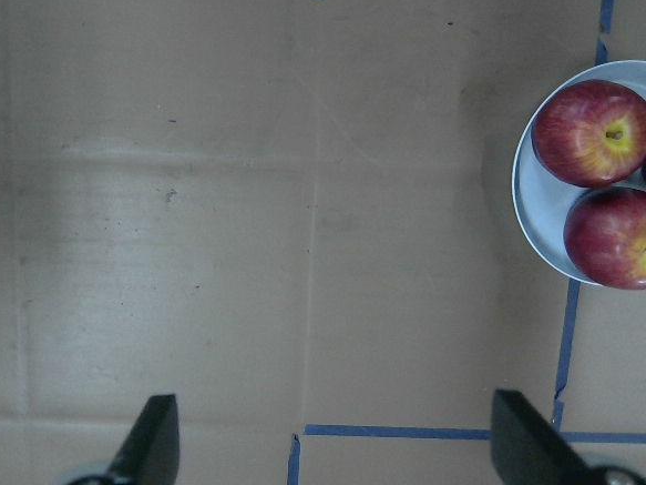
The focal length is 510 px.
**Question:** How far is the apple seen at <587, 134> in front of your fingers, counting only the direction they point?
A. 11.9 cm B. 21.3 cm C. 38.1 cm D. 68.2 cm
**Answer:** B. 21.3 cm

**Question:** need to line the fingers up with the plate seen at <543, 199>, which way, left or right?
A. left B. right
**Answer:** B. right

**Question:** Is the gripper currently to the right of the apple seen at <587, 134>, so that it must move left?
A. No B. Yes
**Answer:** A. No

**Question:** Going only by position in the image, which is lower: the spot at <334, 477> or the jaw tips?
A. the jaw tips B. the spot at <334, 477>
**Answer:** B. the spot at <334, 477>

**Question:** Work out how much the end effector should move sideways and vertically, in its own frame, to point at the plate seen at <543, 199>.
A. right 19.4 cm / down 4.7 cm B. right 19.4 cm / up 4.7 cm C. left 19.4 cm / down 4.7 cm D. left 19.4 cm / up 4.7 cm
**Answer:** B. right 19.4 cm / up 4.7 cm

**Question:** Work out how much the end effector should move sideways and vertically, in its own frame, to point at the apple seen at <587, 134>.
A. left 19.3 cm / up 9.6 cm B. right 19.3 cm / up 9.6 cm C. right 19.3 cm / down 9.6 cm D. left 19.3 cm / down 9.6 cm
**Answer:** B. right 19.3 cm / up 9.6 cm

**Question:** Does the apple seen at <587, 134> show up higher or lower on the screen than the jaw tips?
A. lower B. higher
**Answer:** B. higher

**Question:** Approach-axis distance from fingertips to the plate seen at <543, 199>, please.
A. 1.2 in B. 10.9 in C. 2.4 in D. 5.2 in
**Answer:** B. 10.9 in

